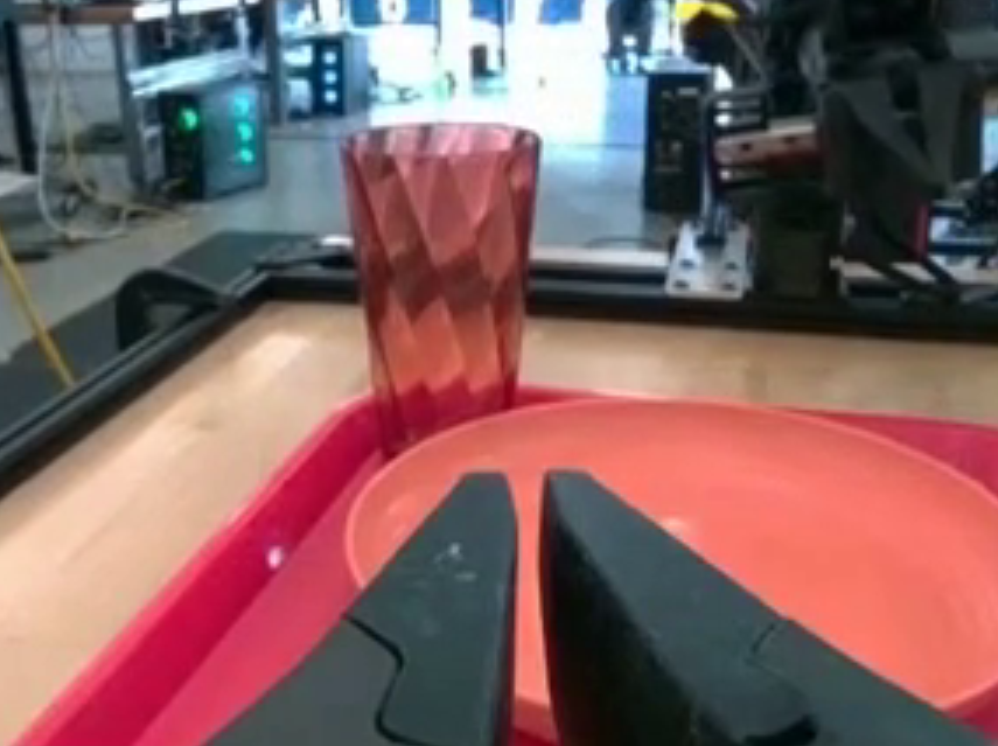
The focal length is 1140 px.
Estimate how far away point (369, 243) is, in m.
0.51
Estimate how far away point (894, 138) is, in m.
0.51
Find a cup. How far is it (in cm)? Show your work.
Position in the image: (442, 180)
Edge pixels: (362, 294), (525, 273)
Size in pixels = √((525 − 362)² + (294 − 273)²) = 164 px
True size ≈ 7.5 cm
Depth = focal length × true size ÷ size in pixels = 1140 × 7.5 ÷ 164 = 52.1 cm
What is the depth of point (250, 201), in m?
4.33
